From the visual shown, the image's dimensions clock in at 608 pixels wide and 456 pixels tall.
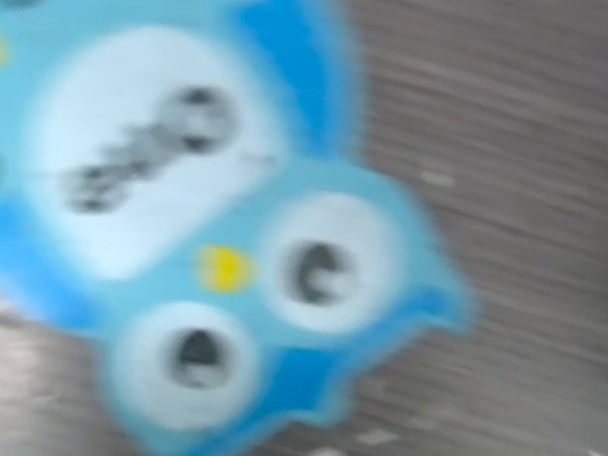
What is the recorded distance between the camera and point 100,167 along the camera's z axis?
6.3 cm

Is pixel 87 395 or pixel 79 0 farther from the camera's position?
pixel 87 395

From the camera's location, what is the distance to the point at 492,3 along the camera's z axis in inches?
3.54

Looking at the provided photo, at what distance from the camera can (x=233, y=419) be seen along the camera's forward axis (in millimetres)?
72

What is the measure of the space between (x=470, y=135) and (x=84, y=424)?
7.8cm

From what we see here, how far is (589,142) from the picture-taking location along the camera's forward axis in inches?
3.83

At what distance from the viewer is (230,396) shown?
72 mm

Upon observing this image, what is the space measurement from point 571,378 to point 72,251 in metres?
0.087

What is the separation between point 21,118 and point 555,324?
0.297 feet

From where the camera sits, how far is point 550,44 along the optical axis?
93 mm

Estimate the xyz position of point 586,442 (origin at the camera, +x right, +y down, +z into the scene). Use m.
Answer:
(0.048, 0.036, 0.106)

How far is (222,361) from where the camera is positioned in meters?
0.071

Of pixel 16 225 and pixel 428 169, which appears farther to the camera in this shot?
pixel 428 169

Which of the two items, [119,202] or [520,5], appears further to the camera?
[520,5]

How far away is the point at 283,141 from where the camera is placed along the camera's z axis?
2.67 inches

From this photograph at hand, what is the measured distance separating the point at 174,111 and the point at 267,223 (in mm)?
18

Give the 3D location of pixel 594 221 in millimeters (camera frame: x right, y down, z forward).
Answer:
(45, -1, 100)

